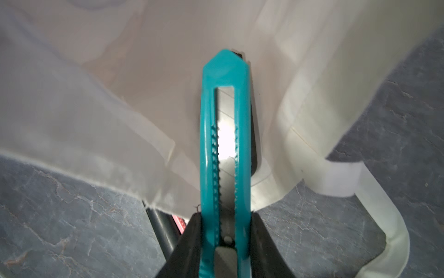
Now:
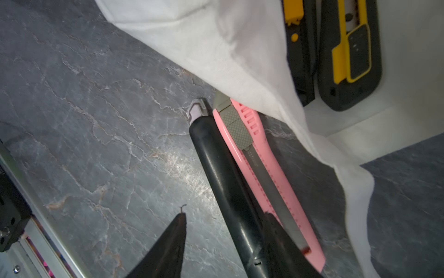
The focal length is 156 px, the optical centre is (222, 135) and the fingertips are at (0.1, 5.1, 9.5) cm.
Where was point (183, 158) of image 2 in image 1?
[135, 211]
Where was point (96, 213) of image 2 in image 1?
[58, 263]
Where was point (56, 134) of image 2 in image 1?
[17, 195]
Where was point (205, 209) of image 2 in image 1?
[152, 248]
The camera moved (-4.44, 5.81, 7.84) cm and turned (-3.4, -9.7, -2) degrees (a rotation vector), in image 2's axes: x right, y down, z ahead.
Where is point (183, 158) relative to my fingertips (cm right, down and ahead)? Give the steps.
Match in image 1: (135, 211)
Lens distortion: small, but non-square pixels can throw off triangulation
Depth by eye ≈ 15.3 cm
Right of the camera ≈ -3.9 cm
Down from the camera ≈ 2.1 cm
Offset = (right, down, depth) - fingertips = (-3.9, 2.1, 15.3) - (0.1, 5.1, 9.5) = (-4.0, -3.0, 5.8) cm
Would the fingertips close on that exact spot? no
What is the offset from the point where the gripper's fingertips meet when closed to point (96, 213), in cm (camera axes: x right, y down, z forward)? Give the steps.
Match in image 1: (58, 263)
Lens distortion: small, but non-square pixels can throw off triangulation
Depth by eye ≈ 18.1 cm
Right of the camera ≈ -14.7 cm
Down from the camera ≈ 8.5 cm
Offset = (right, down, depth) - fingertips = (-14.7, 8.5, 18.1) - (0.1, 5.1, 9.5) = (-14.8, 3.4, 8.6) cm
Would the fingertips close on that exact spot? no
